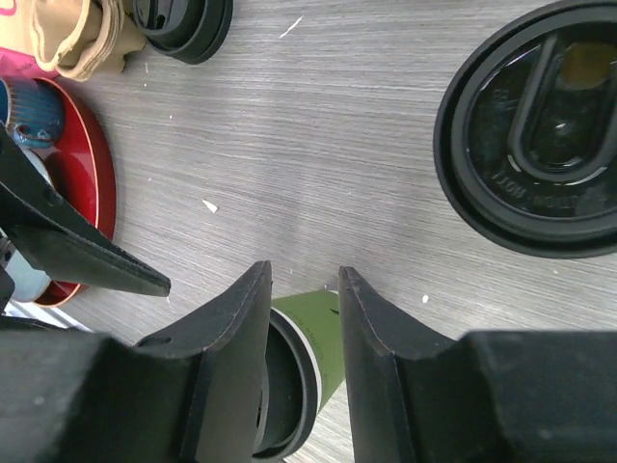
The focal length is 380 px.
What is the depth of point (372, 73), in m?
0.276
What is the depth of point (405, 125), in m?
0.266
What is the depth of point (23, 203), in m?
0.162
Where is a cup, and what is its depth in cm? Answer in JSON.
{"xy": [31, 105], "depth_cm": 44.6}
